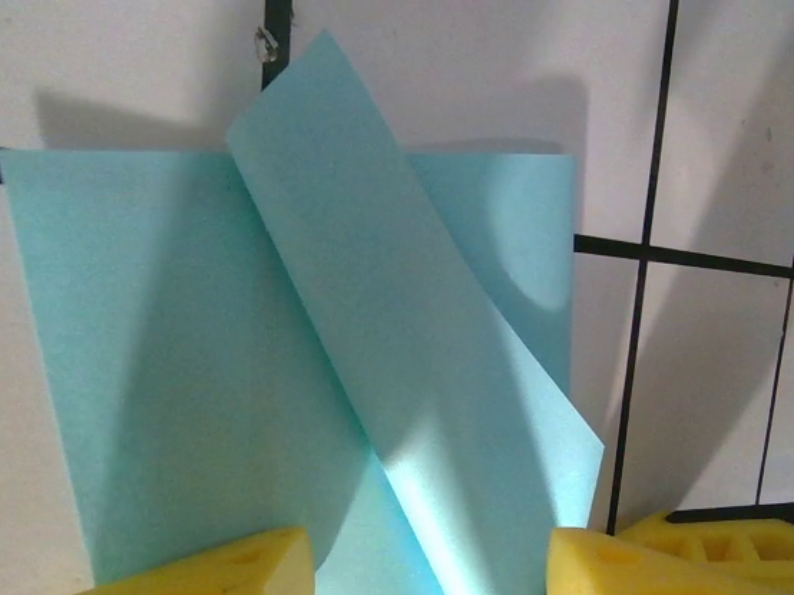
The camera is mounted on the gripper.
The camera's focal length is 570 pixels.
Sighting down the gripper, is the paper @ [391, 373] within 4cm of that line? yes
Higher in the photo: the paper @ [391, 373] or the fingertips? the paper @ [391, 373]
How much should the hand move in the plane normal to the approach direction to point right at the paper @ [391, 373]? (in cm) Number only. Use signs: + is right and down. -0.6, -2.7
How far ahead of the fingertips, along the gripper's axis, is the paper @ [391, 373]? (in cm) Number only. 1.3
